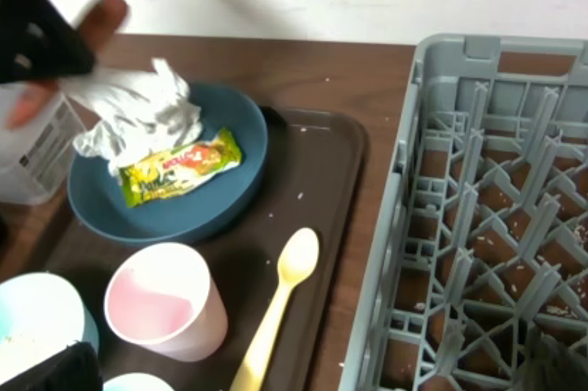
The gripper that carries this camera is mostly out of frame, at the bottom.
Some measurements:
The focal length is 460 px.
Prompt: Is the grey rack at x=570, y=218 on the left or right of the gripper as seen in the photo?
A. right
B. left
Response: A.

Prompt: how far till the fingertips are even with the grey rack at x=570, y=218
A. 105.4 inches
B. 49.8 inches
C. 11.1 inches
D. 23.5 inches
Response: C.

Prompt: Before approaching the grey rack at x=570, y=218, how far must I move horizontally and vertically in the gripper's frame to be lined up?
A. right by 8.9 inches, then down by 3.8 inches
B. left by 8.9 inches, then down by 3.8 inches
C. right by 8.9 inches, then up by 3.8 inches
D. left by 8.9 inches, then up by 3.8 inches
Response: A.

